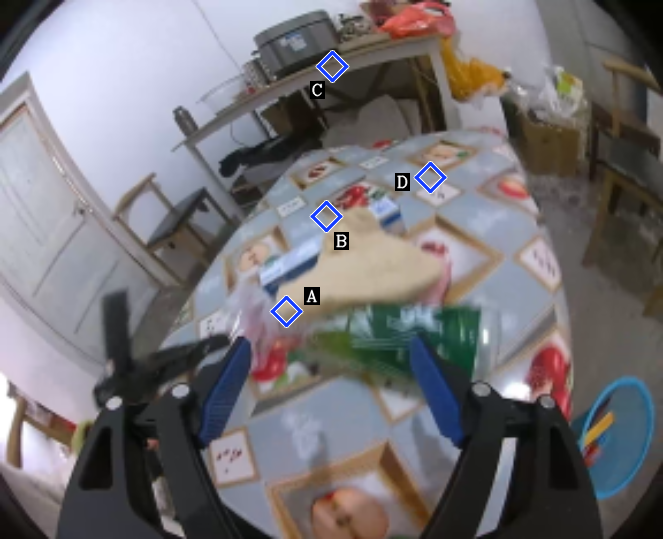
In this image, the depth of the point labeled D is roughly 41 cm.
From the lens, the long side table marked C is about 55 cm away.
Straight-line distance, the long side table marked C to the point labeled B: 50 cm.
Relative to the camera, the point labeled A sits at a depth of 20 cm.
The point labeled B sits 44 cm from the camera.
